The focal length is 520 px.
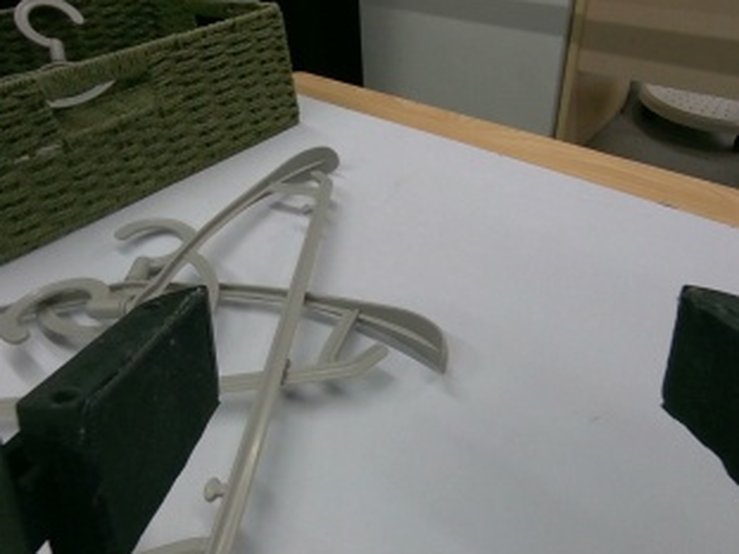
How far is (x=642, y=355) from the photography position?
0.291 meters

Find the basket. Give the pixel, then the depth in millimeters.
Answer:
[105,134], 429 millimeters

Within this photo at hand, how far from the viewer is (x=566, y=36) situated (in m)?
1.352

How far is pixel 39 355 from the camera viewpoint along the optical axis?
335 mm

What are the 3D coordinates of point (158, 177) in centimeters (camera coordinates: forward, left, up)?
(47.6, 19.1, 9.1)

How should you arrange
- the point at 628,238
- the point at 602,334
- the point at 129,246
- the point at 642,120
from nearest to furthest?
1. the point at 602,334
2. the point at 628,238
3. the point at 129,246
4. the point at 642,120

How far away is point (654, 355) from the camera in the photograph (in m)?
0.290

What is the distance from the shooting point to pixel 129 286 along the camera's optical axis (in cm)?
36.4

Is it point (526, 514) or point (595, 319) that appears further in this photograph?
point (595, 319)

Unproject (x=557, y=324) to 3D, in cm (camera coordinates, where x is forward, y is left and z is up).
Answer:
(31.6, -11.7, -3.0)

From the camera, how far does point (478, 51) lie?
151.9 centimetres

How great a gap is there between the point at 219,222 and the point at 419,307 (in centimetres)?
17.0

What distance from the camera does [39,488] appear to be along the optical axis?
2.54 inches

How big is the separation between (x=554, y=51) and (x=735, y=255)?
1.223 m

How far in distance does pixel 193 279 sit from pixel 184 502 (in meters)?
0.172

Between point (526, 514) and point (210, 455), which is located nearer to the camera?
point (526, 514)

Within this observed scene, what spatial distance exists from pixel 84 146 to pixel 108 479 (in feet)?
1.390

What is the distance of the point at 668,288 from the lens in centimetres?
33.0
